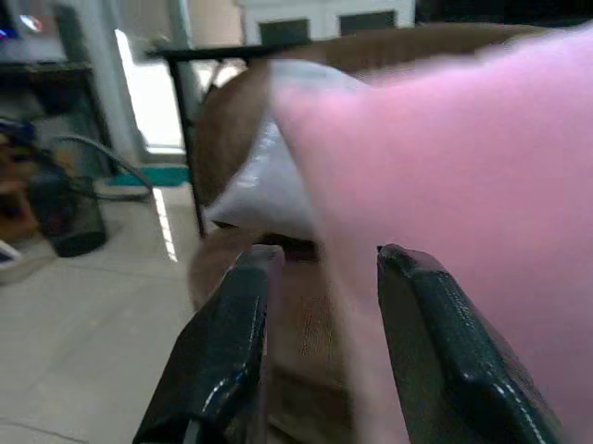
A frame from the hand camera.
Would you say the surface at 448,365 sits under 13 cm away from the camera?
Yes
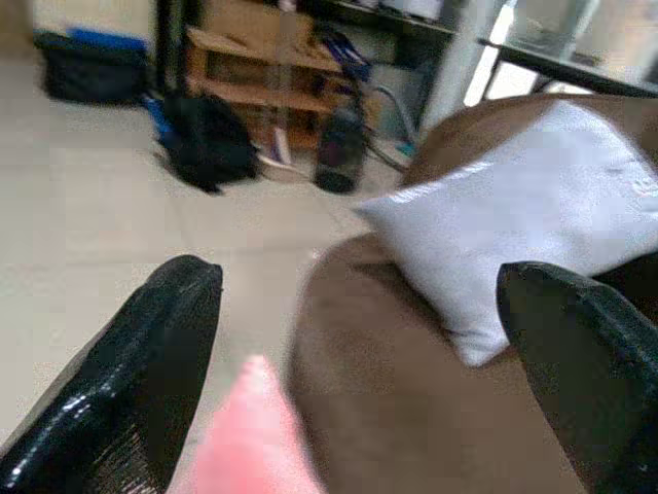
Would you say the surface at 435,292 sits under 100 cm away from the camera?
Yes
